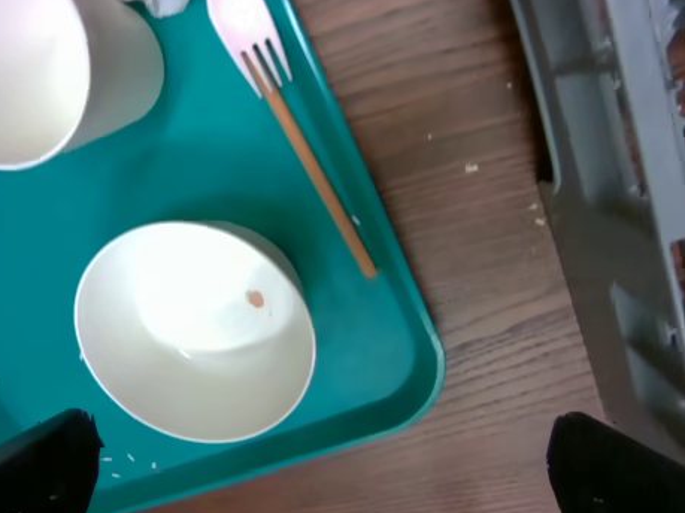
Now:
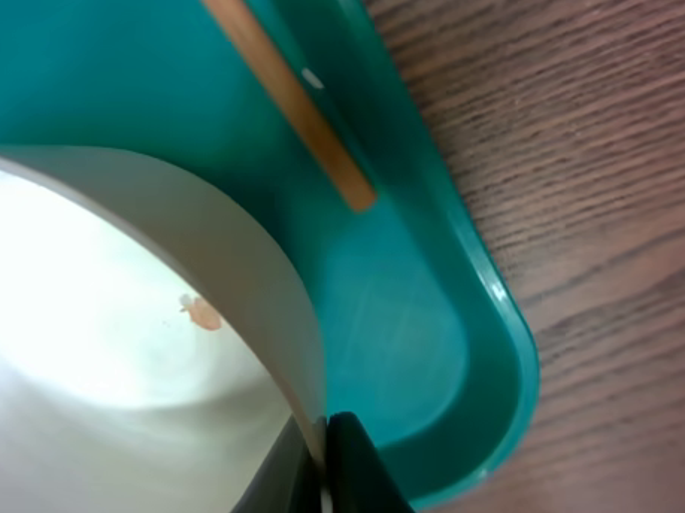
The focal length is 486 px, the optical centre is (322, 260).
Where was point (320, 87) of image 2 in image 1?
[358, 223]
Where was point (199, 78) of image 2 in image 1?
[305, 214]
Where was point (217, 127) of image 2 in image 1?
[309, 235]
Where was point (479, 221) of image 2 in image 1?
[424, 290]
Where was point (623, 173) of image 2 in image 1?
[489, 275]
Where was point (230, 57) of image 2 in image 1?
[320, 207]
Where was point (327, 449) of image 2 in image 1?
on the gripper
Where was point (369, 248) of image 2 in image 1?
[371, 296]
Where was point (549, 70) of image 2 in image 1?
[457, 228]
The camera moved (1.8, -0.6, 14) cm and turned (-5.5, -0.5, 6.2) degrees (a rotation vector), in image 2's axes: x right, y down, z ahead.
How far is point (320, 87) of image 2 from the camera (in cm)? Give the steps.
In image 1: (358, 223)
Lens distortion: small
With the camera's turn undone = (358, 223) rotated by (5.5, 0.5, -6.2) degrees = (356, 172)
Parallax in y = 172 - 87 = 85 px
Pixels from centre = 172 - 260 = -88 px
Depth = (focal length * move down - pixels from centre * move ahead) / parallax = (486 * (-0.6) - (-88) * 14) / 85 = (-291.6 - (-1232)) / 85 = 940.4 / 85 = 11.1 cm
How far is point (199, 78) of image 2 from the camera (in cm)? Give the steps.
In image 1: (305, 214)
Lens distortion: small
With the camera's turn undone = (305, 214) rotated by (5.5, 0.5, -6.2) degrees = (302, 168)
Parallax in x = 302 - 199 = 103 px
Pixels from centre = 302 - 322 = -20 px
Depth = (focal length * move right - pixels from centre * move ahead) / parallax = (486 * 1.8 - (-20) * 14) / 103 = (874.8 - (-280)) / 103 = 1154.8 / 103 = 11.2 cm
